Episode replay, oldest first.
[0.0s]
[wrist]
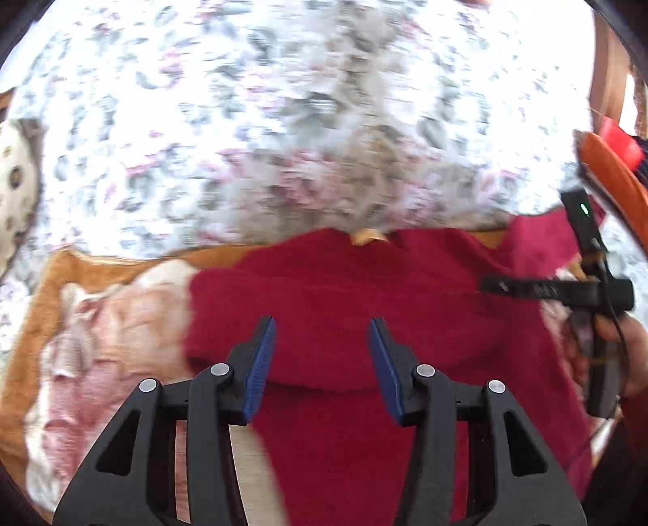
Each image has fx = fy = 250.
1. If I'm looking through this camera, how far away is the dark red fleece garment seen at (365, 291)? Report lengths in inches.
10.8
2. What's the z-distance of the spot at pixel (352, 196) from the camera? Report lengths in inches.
12.9
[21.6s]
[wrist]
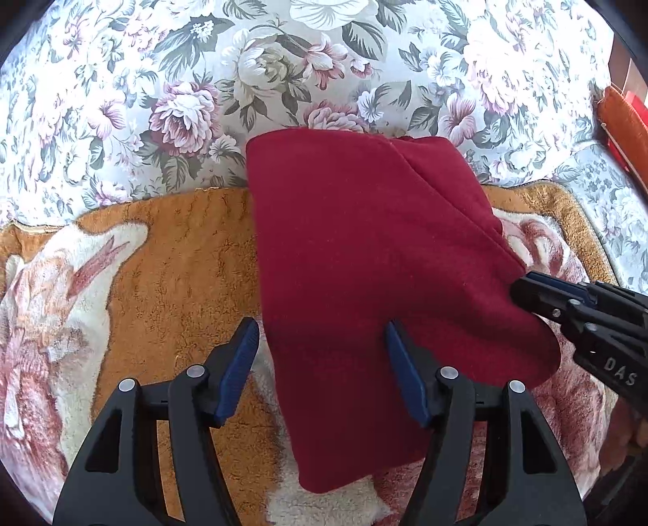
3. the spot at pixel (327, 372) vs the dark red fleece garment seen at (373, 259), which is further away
dark red fleece garment seen at (373, 259)
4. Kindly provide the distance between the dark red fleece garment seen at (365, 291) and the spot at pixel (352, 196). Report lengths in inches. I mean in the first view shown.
5.2
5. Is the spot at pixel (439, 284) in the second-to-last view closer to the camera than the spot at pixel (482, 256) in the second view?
No
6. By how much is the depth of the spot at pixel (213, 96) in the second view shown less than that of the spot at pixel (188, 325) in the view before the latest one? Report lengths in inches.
2.5
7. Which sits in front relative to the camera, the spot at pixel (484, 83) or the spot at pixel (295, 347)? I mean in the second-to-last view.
spot at pixel (295, 347)
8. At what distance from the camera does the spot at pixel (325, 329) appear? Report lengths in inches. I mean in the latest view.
4.5
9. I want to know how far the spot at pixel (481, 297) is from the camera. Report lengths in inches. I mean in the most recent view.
4.6
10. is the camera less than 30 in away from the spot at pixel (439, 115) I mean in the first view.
Yes
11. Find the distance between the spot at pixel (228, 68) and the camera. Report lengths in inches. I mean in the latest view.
6.7
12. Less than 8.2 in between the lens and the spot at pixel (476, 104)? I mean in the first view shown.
No
